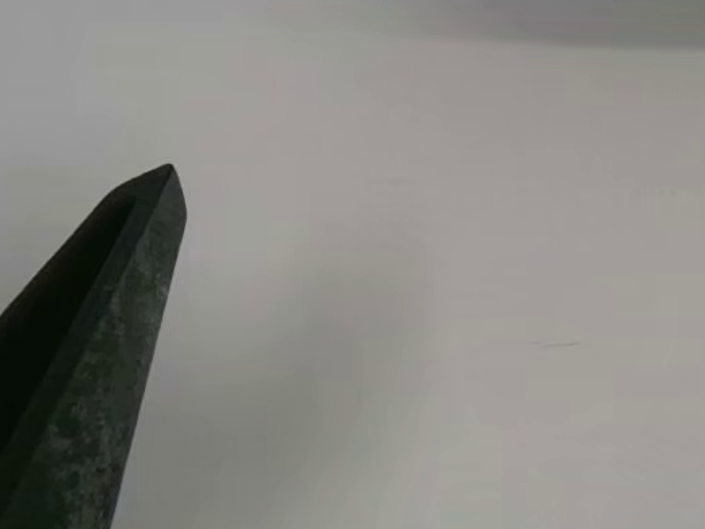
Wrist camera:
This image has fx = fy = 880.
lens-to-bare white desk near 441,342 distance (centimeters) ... 31.1
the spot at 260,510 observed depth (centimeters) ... 29.8
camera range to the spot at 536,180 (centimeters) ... 33.1
